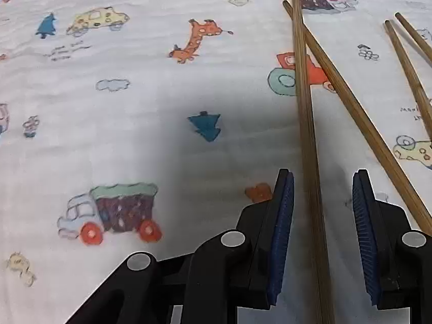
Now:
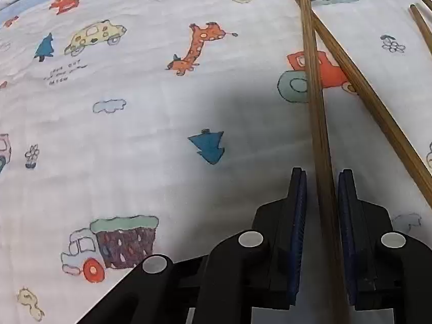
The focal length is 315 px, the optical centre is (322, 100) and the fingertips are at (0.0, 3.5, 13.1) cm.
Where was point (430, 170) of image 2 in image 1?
[396, 159]
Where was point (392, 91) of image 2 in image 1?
[365, 91]
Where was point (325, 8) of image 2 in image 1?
[311, 17]
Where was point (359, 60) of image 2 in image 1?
[338, 63]
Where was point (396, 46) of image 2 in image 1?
[370, 55]
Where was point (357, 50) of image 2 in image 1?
[336, 55]
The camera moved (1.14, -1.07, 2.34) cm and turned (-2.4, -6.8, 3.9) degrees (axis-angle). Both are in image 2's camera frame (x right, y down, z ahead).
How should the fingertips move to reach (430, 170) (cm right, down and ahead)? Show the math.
Match in image 1: (396, 159)
Lens distortion: too large to triangulate
Depth ≈ 13.6 cm
Right of the camera ≈ 4.9 cm
Down from the camera ≈ 3.2 cm
From the fingertips = (right, down, depth) - fingertips = (4.9, 3.2, 13.6) - (0.0, 3.5, 13.1) = (4.9, -0.3, 0.5) cm
Between the fingers? maybe
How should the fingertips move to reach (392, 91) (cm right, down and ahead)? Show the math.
Match in image 1: (365, 91)
Lens distortion: small
With the camera's turn undone = (365, 91) rotated by (2.4, 6.8, -3.9) degrees = (403, 73)
Disparity in y = 73 - 91 = -18 px
Pixels from centre = 73 - 100 = -27 px
Depth = (focal length × move down - pixels from centre × move ahead) / disparity = (315 × (-1.07) - (-27) × 2.34) / (-18) = (-337.05 - (-63.18)) / (-18) = -273.87 / (-18) = 15.2 cm
Right of the camera = (x - centre x) × depth / focal length = (392 - 322) × 15.2 / 315 = 3.4 cm
Down from the camera = (y - centre y) × depth / focal length = (91 - 100) × 15.2 / 315 = -0.4 cm
From the fingertips = (right, down, depth) - fingertips = (3.4, -0.4, 15.2) - (0.0, 3.5, 13.1) = (3.4, -3.9, 2.1) cm
Between the fingers? no
